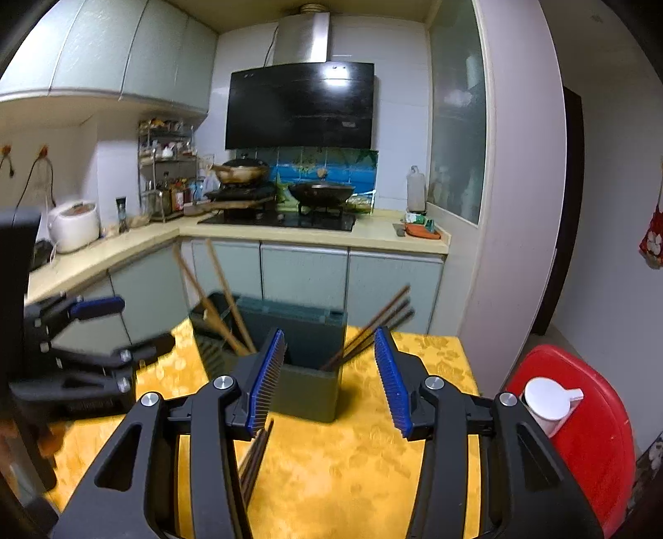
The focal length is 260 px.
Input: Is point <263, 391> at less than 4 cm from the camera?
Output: No
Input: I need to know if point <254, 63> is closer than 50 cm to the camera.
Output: No
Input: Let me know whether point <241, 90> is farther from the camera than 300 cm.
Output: No
